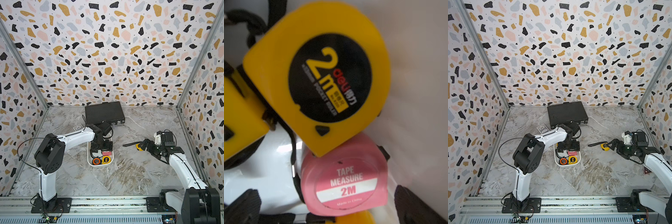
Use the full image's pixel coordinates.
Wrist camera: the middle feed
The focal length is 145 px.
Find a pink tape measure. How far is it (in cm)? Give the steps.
Pixel: (344, 179)
Endpoints: (301, 187), (387, 165)
Size in the image = √((387 − 301)² + (187 − 165)²) = 89 px
Actual size ≈ 5.7 cm
Depth = focal length × actual size / size in the image = 145 × 5.7 / 89 = 9.3 cm
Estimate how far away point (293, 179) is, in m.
0.108
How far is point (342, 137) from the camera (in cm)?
7.1
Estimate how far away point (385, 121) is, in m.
0.107
